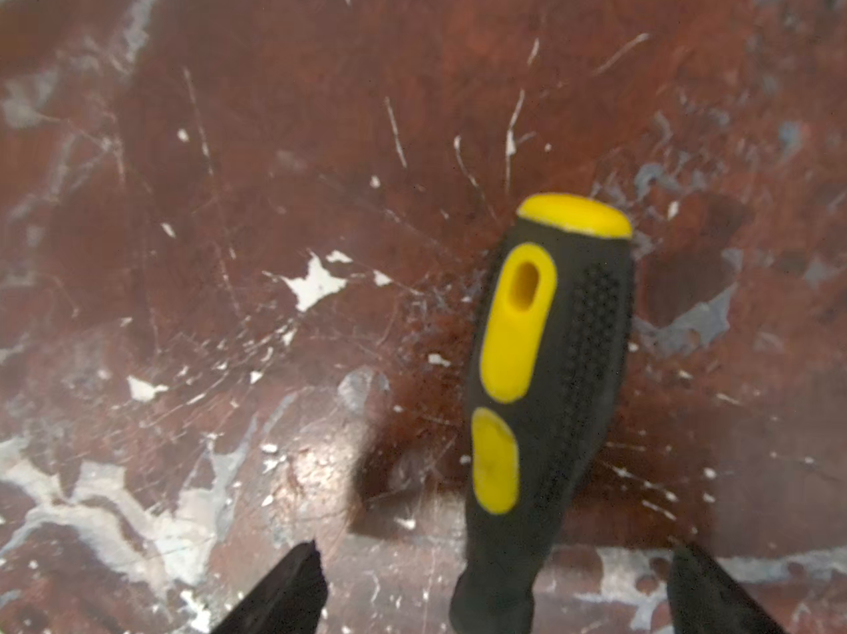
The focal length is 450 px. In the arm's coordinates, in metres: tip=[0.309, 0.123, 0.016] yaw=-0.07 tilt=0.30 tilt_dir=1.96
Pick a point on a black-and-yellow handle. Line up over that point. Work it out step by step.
Black-and-yellow handle: at (553, 320)
Spot straight below the gripper: (486, 564)
Offset right in the picture ≈ 0.012 m
Offset up in the picture ≈ 0.054 m
Picture right, in the arm's axes = (cos(yaw), sin(yaw)) = (cos(-0.07), sin(-0.07)) = (0.998, -0.070)
Picture up, in the arm's axes = (-sin(yaw), cos(yaw)) = (0.070, 0.998)
Move = offset right × picture right + offset up × picture up = 0.012 × (0.998, -0.070) + 0.054 × (0.070, 0.998) = (0.016, 0.053) m
Goal = tip + move = (0.309, 0.123) + (0.016, 0.053) = (0.325, 0.176) m
Distance to move = √(0.016² + 0.053²) = 0.055 m
Lined up already (within 0.02 m)? 0.055 ≥ 0.02, so no
